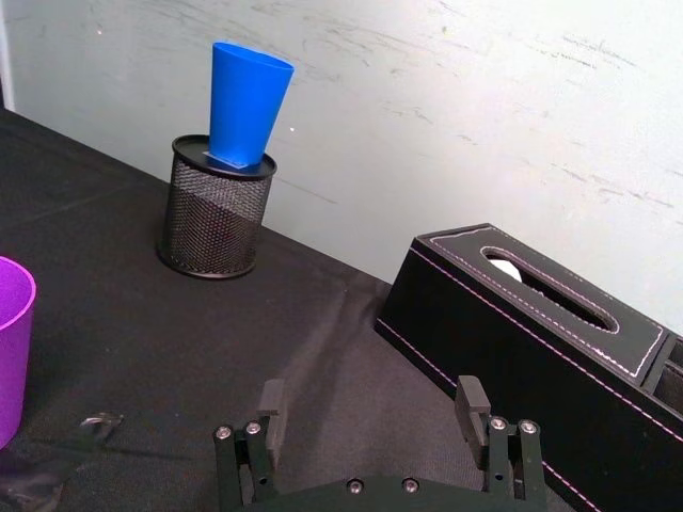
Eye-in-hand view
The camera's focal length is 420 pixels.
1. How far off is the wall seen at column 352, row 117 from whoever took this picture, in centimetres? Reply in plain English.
The distance from the camera to the wall seen at column 352, row 117 is 64.8 centimetres.
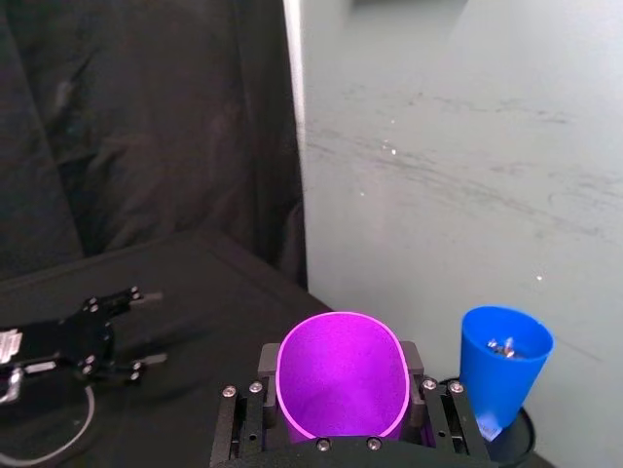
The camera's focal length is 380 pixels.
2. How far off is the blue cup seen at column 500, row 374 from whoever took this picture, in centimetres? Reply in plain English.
The distance from the camera to the blue cup seen at column 500, row 374 is 26.8 centimetres.
